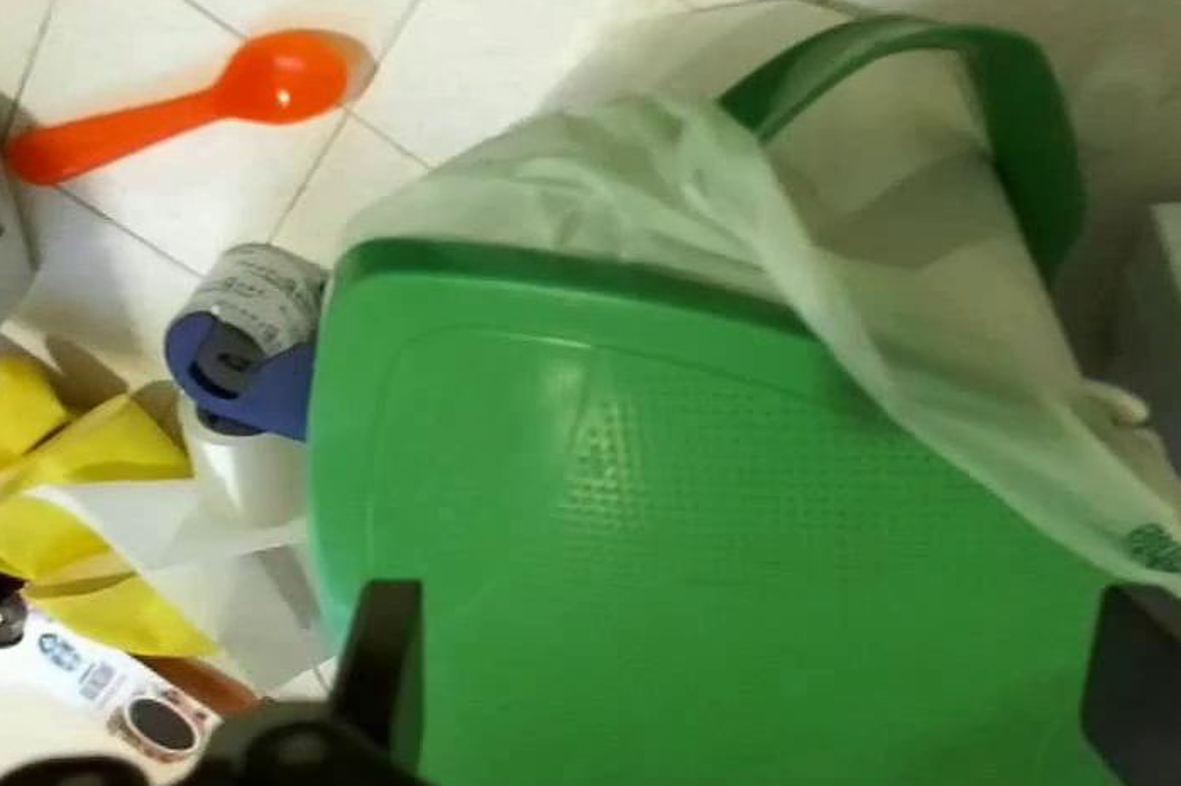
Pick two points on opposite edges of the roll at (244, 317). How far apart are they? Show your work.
Real size ≈ 7.8 cm
Edges: (228, 433), (255, 244)
Size in the image = √((255 - 228)² + (433 - 244)²) = 191 px
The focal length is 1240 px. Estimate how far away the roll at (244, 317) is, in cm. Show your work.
Depth = focal length · real size / size in the image = 1240 · 7.8 / 191 = 50.6 cm
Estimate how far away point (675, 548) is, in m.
0.255
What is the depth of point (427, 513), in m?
0.268
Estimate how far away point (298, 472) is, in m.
0.538
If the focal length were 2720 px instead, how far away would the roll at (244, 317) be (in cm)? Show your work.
Depth = focal length · real size / size in the image = 2720 · 7.8 / 191 = 111.1 cm
